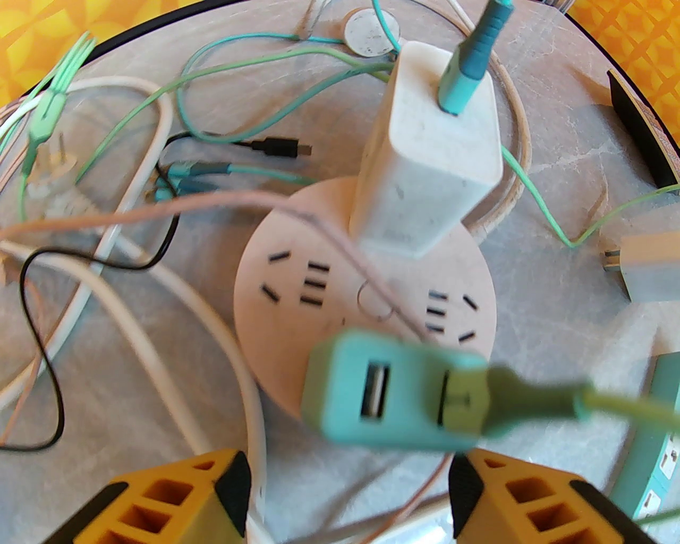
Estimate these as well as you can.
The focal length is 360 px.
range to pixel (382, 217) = 10.7cm
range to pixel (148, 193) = 14.8cm
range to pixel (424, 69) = 8.8cm
